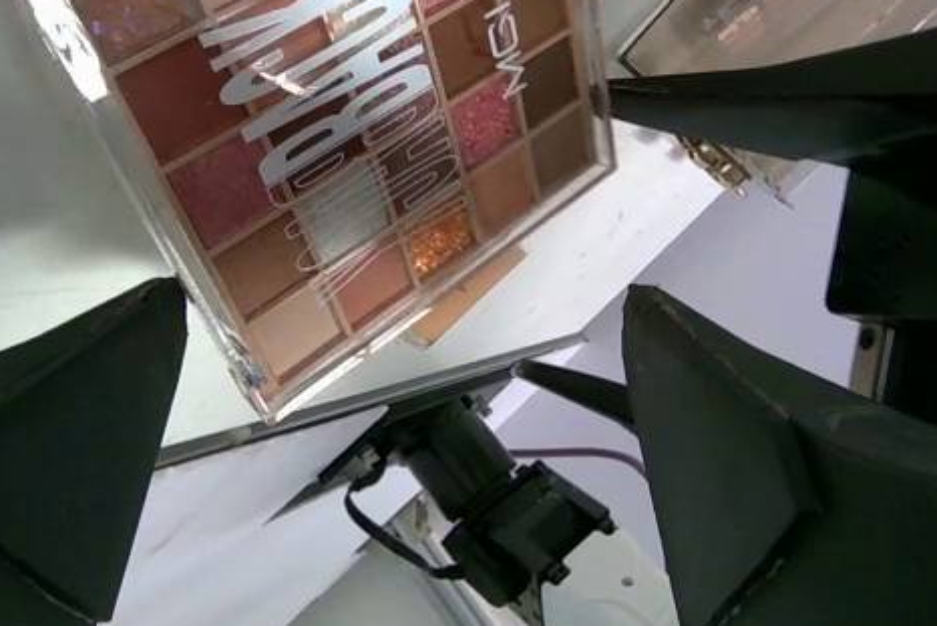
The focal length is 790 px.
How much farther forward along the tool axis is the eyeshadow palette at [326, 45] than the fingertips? 2.9 centimetres
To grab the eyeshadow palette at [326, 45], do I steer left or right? left
